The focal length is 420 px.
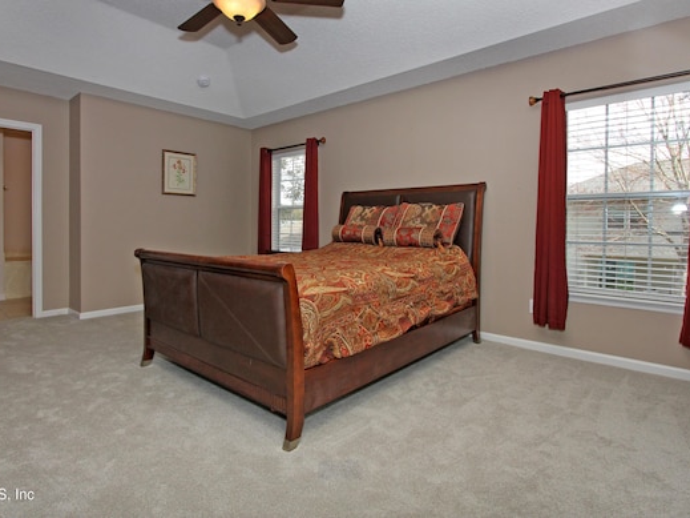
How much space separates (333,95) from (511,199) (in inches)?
90.4

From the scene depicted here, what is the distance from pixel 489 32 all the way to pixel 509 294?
223 cm

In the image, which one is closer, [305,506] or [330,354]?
[305,506]

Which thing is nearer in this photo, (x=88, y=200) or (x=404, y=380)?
(x=404, y=380)

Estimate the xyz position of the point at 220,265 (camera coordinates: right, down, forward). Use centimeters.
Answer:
(-70, 4, 230)

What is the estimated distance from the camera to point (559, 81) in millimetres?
3564

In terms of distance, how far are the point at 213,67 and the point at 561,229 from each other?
422 centimetres

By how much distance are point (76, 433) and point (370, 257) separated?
2.42 m

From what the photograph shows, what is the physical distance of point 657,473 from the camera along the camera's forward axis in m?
1.88

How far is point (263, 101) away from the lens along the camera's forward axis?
535 cm

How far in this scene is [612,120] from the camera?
11.1ft

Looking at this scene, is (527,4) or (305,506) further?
(527,4)

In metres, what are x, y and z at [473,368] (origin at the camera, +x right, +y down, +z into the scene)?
(0.96, 0.82, 3.20)

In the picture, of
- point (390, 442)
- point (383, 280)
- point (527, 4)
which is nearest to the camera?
point (390, 442)

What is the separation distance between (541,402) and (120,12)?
487 centimetres

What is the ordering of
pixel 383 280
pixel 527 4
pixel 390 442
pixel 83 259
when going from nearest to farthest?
pixel 390 442 → pixel 383 280 → pixel 527 4 → pixel 83 259

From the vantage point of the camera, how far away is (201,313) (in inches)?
99.0

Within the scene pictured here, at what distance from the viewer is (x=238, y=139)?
20.4ft

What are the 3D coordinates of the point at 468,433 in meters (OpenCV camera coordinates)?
(0.63, 0.89, 2.18)

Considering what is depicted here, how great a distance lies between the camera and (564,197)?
11.3ft

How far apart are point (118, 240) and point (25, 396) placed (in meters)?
2.81

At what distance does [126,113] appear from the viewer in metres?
4.91

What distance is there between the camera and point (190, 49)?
4652 millimetres
